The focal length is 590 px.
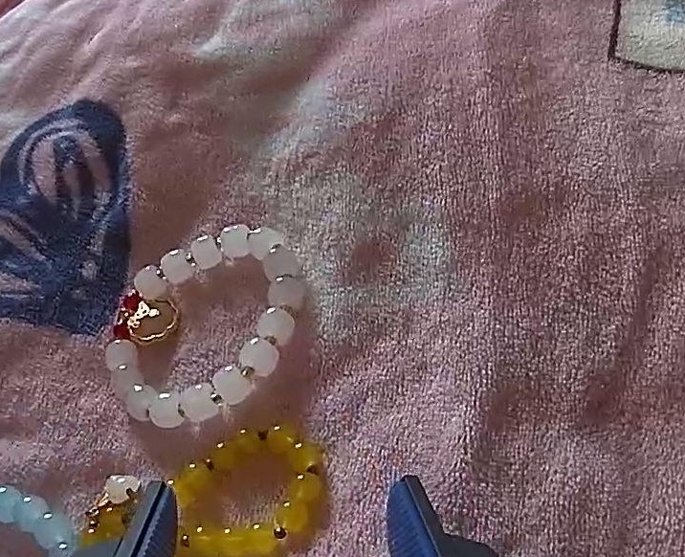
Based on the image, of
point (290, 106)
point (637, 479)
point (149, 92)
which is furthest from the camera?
point (149, 92)

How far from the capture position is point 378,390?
0.473 feet

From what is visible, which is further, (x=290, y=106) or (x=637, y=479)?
(x=290, y=106)

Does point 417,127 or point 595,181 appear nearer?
point 595,181

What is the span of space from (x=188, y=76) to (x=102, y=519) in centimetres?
16.8

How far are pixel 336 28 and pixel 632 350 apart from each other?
15.4cm

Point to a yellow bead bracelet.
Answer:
[254,509]

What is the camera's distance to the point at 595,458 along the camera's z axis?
119 millimetres

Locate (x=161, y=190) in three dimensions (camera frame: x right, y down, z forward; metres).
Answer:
(-0.062, -0.031, 0.197)

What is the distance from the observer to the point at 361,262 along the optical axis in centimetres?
16.2

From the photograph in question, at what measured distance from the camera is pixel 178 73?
22.4 cm

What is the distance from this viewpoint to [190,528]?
5.37 inches

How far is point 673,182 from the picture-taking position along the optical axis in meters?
0.139

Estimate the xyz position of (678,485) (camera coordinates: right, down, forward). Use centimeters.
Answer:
(7.6, 4.3, 10.9)

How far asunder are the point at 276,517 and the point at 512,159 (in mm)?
113

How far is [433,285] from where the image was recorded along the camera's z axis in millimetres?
151

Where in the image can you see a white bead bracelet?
(215, 327)

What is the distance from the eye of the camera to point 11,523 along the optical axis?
0.474 ft

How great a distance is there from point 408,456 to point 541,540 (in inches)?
1.47
